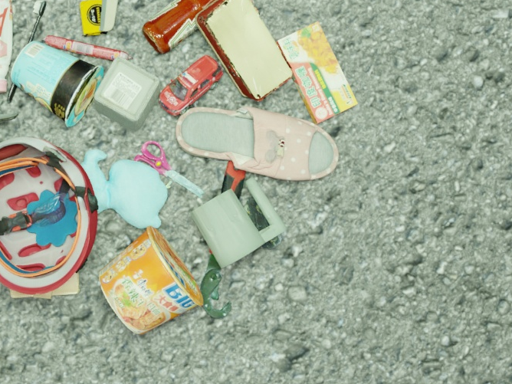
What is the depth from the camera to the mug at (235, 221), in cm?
112.7
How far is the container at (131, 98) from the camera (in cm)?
112.6
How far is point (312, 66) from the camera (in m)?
1.171
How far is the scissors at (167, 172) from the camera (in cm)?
117.7
